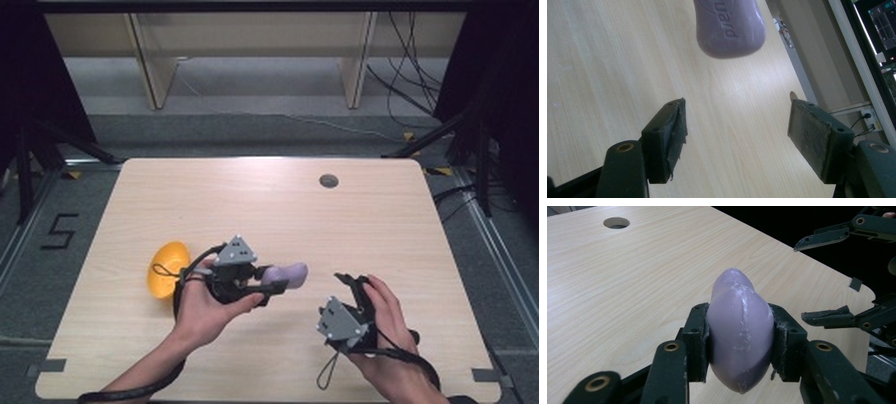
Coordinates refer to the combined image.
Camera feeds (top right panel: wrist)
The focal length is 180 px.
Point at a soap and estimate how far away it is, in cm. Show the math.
Position in the image: (730, 27)
Opposite edges: (696, 29), (764, 29)
Size in pixels = 764 - 696 = 68 px
True size ≈ 4.7 cm
Depth = focal length * true size / size in pixels = 180 * 4.7 / 68 = 12.4 cm
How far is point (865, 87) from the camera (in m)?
0.863
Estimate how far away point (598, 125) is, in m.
0.151
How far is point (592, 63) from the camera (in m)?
0.162
